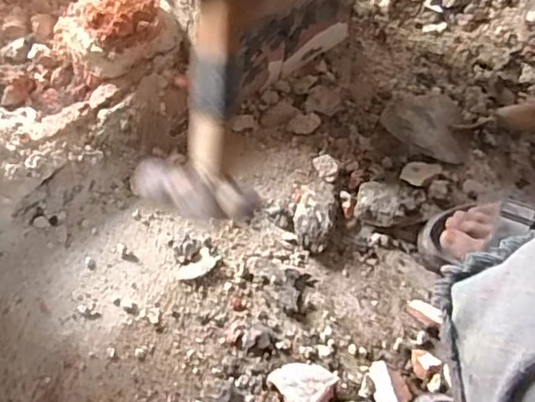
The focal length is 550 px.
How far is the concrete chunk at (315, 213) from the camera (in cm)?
60.8
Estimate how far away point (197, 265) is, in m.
0.577
